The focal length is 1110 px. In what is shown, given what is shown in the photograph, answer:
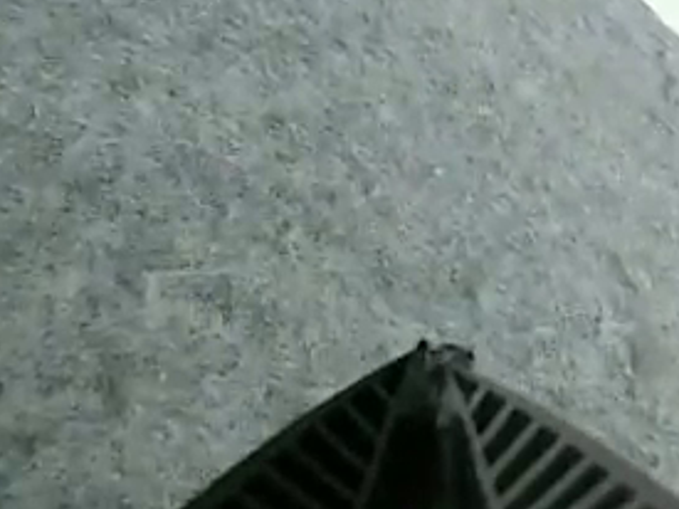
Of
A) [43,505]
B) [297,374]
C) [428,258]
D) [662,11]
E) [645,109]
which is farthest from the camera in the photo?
[662,11]

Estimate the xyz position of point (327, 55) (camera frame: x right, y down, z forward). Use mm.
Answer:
(-3, -56, 313)

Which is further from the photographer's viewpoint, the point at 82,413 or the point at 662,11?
the point at 662,11

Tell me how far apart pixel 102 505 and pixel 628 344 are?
0.179 m

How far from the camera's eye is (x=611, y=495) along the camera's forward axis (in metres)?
0.104

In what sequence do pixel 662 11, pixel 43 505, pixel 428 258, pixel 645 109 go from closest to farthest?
pixel 43 505
pixel 428 258
pixel 645 109
pixel 662 11

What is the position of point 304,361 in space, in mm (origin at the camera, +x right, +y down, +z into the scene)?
(-8, 24, 252)

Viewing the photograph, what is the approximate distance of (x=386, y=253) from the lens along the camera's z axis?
28.6 centimetres

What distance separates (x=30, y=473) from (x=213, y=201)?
0.259 feet

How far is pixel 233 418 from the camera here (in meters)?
0.234

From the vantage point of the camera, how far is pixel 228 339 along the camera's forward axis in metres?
0.243

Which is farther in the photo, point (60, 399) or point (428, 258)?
point (428, 258)

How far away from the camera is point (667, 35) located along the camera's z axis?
0.461m

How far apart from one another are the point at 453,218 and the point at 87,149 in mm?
106

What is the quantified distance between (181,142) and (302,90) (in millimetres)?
47

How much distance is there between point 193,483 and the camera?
8.70 inches

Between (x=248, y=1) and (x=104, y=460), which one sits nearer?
(x=104, y=460)

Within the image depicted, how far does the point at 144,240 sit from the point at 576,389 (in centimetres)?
13.0

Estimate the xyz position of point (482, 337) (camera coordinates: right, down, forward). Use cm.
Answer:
(3.8, 2.2, 29.2)

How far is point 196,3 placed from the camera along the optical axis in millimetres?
291

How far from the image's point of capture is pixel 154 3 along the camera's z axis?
0.282 meters

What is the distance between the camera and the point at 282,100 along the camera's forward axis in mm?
292

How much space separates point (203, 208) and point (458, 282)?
7.6 cm
